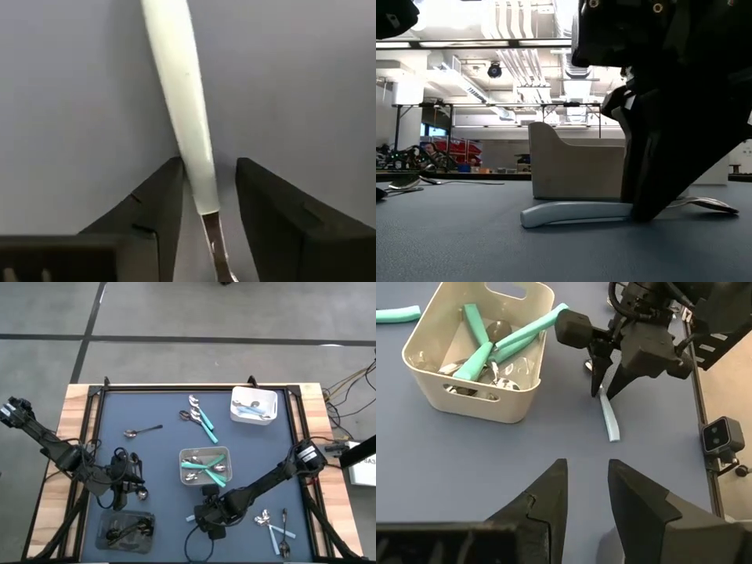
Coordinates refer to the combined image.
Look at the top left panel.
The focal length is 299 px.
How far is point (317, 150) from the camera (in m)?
0.109
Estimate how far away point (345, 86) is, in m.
0.110
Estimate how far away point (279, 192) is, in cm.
7.6
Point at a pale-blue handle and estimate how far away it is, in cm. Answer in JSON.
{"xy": [174, 61], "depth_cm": 9.1}
